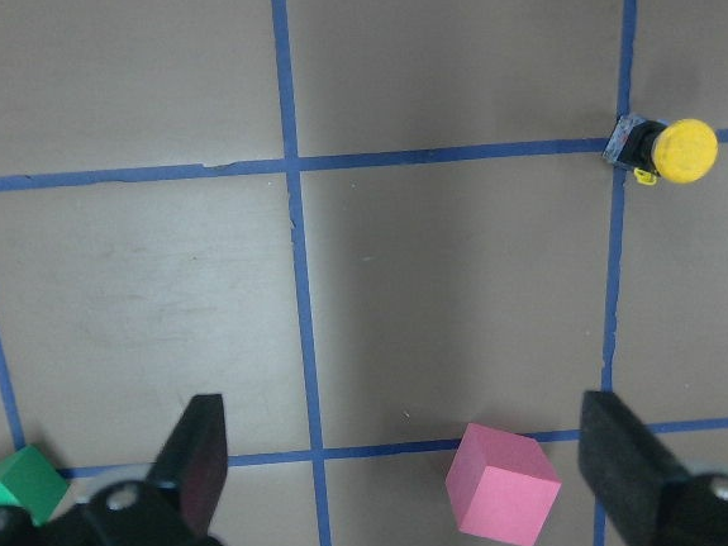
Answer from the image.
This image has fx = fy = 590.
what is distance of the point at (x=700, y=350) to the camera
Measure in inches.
Around 18.8 in
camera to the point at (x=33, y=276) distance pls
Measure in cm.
Around 43.7 cm
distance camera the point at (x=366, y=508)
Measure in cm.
Around 50.6 cm
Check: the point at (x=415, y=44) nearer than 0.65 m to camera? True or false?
True
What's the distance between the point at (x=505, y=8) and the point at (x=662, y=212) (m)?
Around 0.191 m
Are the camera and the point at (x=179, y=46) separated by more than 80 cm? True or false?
False
